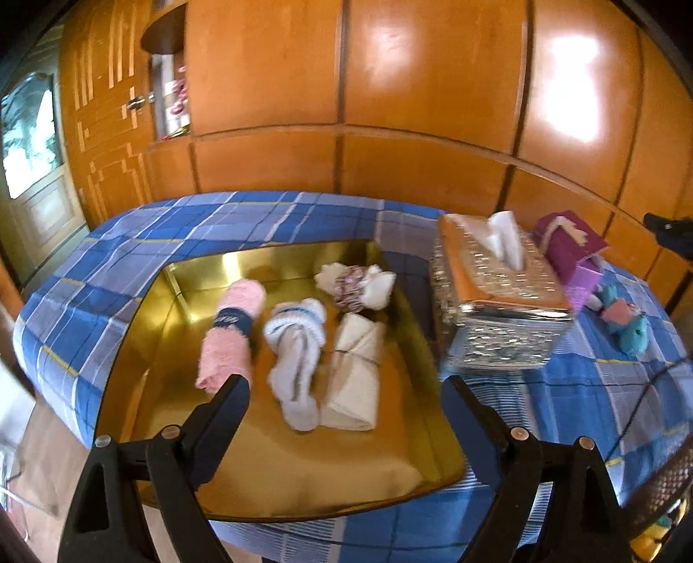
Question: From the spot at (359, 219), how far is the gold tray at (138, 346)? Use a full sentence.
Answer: Measured point to point, the spot at (359, 219) and the gold tray at (138, 346) are 394 mm apart.

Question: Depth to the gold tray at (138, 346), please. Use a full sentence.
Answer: Looking through the camera, the gold tray at (138, 346) is about 212 mm away.

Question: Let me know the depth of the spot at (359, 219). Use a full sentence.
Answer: The image puts the spot at (359, 219) at a depth of 458 mm.

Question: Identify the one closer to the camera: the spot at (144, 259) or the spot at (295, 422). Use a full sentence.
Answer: Weighing the spot at (144, 259) against the spot at (295, 422) for camera distance, the nearer is the spot at (295, 422).

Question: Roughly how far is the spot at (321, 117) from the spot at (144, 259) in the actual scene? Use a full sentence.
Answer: The distance from the spot at (321, 117) to the spot at (144, 259) is 440 mm.

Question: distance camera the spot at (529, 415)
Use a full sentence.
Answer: The spot at (529, 415) appears at a camera distance of 192 mm.

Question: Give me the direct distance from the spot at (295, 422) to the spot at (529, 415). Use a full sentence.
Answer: The estimated distance from the spot at (529, 415) to the spot at (295, 422) is 215 mm.

